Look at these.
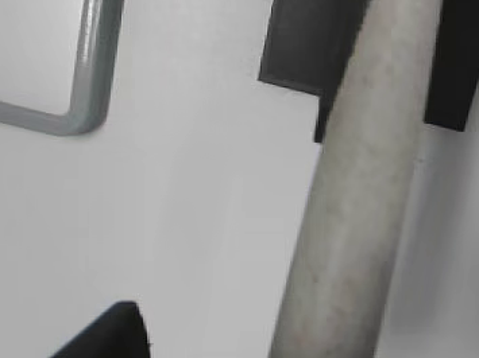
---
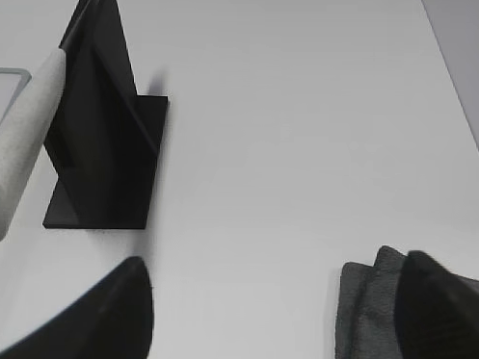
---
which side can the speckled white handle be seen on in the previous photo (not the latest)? right
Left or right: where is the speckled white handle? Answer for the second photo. left
